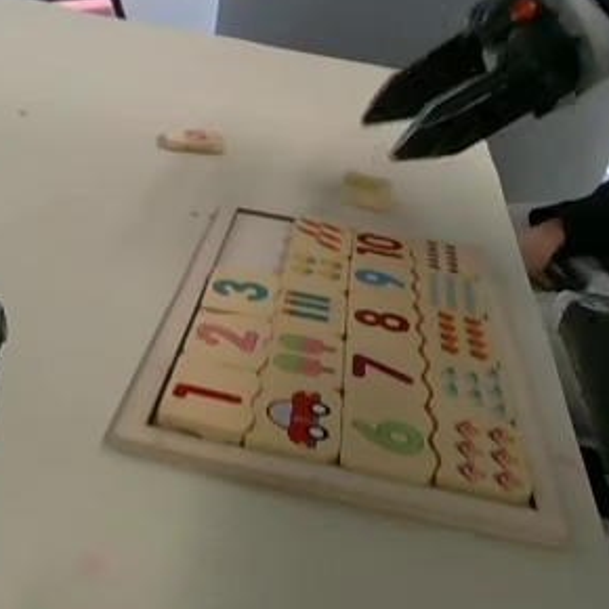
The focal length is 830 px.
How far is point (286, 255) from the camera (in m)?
0.37
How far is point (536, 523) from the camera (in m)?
0.23
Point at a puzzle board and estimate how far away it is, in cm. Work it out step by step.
Pixel: (328, 360)
Endpoints: (163, 322), (530, 402)
Apparent size = √((530 − 163)² + (402 − 322)²) = 376 px
True size ≈ 13.3 cm
Distance = focal length × true size / apparent size = 830 × 13.3 / 376 = 29.4 cm
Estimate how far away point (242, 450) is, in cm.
24.7
